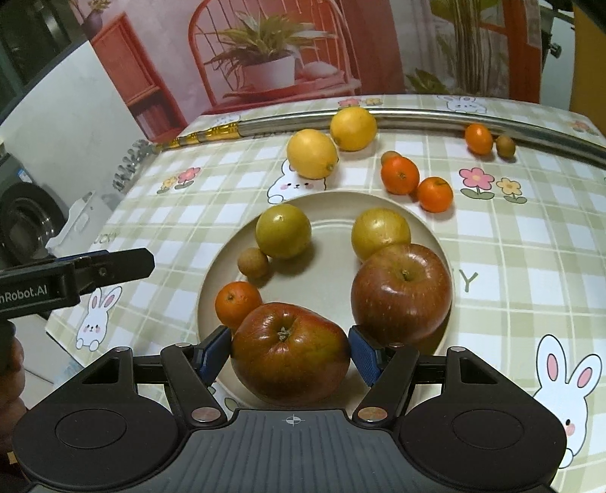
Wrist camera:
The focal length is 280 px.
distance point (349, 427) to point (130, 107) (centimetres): 105
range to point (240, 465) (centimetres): 4
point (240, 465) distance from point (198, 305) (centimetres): 20
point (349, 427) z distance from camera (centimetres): 5
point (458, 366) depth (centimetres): 7
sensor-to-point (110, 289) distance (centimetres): 32
